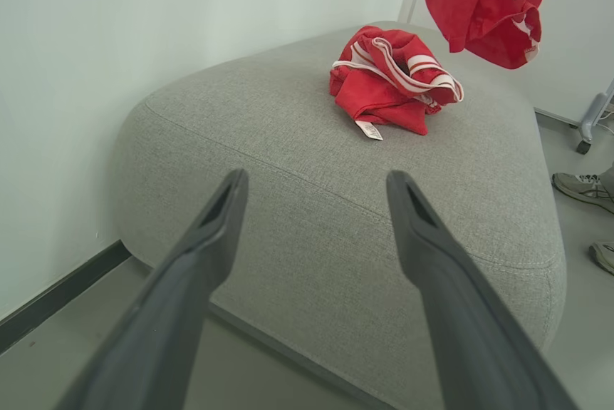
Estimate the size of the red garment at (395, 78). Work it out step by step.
Actual span ≈ 11.7 cm
Opposite edges: (354, 119), (427, 48)
Span in pixels = sqrt((427 - 354)^2 + (119 - 48)^2) = 102 px
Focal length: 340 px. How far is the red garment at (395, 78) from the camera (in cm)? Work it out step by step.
Depth = focal length * actual span / span in pixels = 340 * 11.7 / 102 = 39.0 cm
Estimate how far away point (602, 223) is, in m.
1.05
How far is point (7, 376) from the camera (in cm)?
42.6
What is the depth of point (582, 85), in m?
1.56
